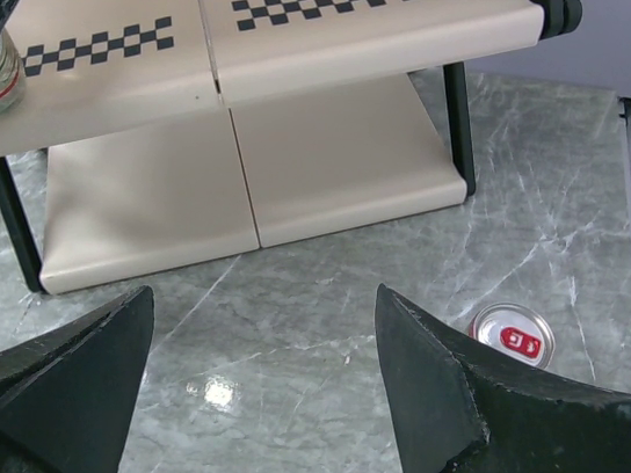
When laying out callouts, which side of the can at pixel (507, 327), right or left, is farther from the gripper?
Right.
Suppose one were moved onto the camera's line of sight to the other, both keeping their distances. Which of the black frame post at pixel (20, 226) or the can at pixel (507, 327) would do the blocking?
The can.
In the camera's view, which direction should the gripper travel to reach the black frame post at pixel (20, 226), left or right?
Left.
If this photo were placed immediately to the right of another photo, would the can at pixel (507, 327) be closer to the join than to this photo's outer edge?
No.
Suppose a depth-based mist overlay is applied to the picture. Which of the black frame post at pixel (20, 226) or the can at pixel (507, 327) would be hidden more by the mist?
The black frame post.
